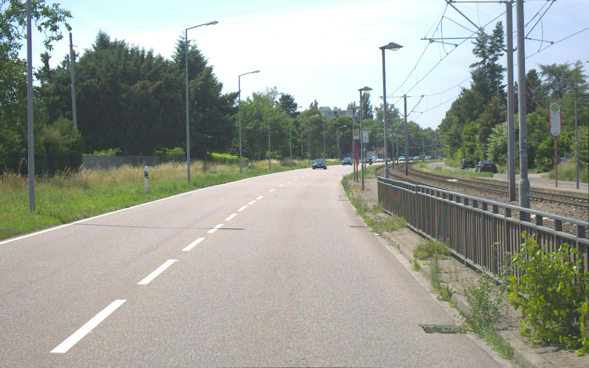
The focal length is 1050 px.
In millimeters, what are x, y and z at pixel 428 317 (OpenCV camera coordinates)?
(1302, 1306, 10081)

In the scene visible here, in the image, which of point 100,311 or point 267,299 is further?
point 267,299

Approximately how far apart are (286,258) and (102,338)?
6.89 m

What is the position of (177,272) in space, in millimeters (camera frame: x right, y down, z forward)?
(-1477, 1183, 13529)

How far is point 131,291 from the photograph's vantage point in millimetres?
11578

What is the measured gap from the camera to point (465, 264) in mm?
12697

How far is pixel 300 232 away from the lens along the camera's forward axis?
812 inches

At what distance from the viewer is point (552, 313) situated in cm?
805

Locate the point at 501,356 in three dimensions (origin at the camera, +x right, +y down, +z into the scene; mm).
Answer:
(1627, 1358, 8173)

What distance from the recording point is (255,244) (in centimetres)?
1790

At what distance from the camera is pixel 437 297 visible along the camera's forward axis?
11.4 meters

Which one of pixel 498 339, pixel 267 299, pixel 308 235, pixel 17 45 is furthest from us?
pixel 17 45

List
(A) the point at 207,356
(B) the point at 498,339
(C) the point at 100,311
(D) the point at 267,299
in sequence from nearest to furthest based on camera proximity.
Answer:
(A) the point at 207,356 < (B) the point at 498,339 < (C) the point at 100,311 < (D) the point at 267,299

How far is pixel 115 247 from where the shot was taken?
55.7 ft

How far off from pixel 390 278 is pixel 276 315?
10.8ft

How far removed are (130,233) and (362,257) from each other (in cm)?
598

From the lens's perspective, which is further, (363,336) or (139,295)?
(139,295)

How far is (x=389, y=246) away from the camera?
17.5 meters

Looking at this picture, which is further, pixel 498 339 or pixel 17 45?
pixel 17 45

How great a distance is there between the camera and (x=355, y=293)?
11697mm

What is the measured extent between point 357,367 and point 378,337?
1.33m

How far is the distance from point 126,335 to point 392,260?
7.02 meters

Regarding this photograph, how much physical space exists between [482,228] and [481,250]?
1.08 feet
